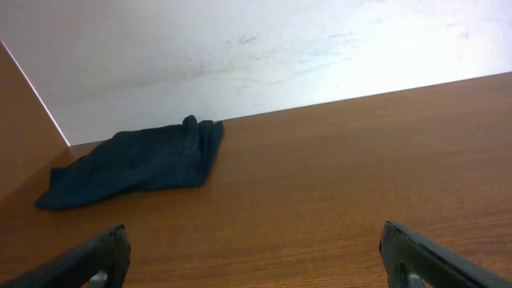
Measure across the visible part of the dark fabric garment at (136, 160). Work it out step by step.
Real size ~ 31.9 cm
Opposite edges: (50, 175), (218, 147)
Apparent size = sqrt((218 - 50)**2 + (175 - 147)**2) = 170 px
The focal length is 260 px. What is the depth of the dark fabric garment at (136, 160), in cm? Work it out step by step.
Distance from the camera = focal length * real size / apparent size = 260 * 31.9 / 170 = 48.8 cm
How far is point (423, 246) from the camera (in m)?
0.072
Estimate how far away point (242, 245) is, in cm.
30.8
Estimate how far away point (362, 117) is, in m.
0.523
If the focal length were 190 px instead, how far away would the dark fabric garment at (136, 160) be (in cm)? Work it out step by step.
Distance from the camera = focal length * real size / apparent size = 190 * 31.9 / 170 = 35.7 cm
